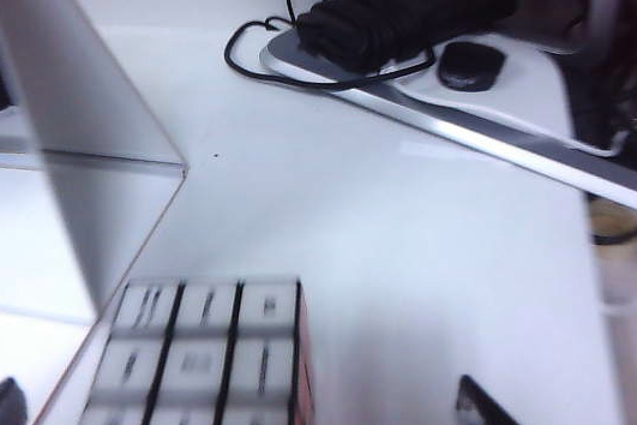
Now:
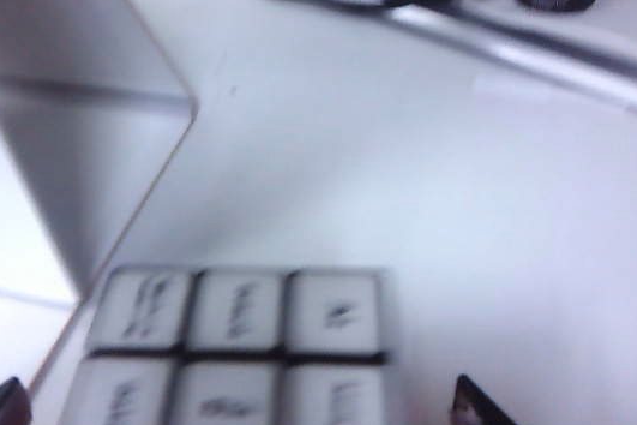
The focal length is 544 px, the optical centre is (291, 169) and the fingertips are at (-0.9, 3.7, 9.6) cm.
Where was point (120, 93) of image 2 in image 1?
[127, 158]
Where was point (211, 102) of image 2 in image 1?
[199, 163]
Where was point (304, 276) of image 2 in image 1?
[251, 284]
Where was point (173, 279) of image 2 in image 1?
[166, 289]
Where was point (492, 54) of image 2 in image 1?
[417, 124]
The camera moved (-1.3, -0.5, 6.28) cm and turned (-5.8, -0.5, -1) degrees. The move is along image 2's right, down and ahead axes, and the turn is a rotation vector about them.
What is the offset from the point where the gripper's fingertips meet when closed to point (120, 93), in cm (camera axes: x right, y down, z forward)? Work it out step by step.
Same point in image 1: (127, 158)
Lens distortion: small
Without the rotation = (127, 158) rotated by (5.8, 0.5, 1) degrees = (132, 100)
Shift in x = 132 - 120 = 12 px
Pixels from centre = 132 - 291 = -159 px
Depth = (focal length * move right - pixels from centre * move ahead) / shift = (544 * (-1.3) - (-159) * 6.28) / 12 = (-707.2 - (-998.52)) / 12 = 291.32 / 12 = 24.3 cm
Right of the camera = (x - centre x) * depth / focal length = (120 - 291) * 24.3 / 544 = -7.6 cm
Down from the camera = (y - centre y) * depth / focal length = (93 - 169) * 24.3 / 544 = -3.4 cm
Offset = (right, down, depth) - fingertips = (-7.6, -3.4, 24.3) - (-0.9, 3.7, 9.6) = (-6.7, -7.1, 14.7) cm
Would the fingertips close on that exact spot? no
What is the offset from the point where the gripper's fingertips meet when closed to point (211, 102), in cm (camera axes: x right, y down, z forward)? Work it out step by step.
Same point in image 1: (199, 163)
Lens distortion: small
Without the rotation = (199, 163) rotated by (5.8, 0.5, 1) degrees = (204, 106)
Shift in x = 204 - 211 = -7 px, too small to triangulate
Depth: about 24.2 cm
Right of the camera = (x - centre x) * depth / focal length = (211 - 291) * 24.2 / 544 = -3.6 cm
Down from the camera = (y - centre y) * depth / focal length = (102 - 169) * 24.2 / 544 = -3.0 cm
Offset = (right, down, depth) - fingertips = (-3.6, -3.0, 24.2) - (-0.9, 3.7, 9.6) = (-2.7, -6.7, 14.6) cm
Would the fingertips close on that exact spot? no
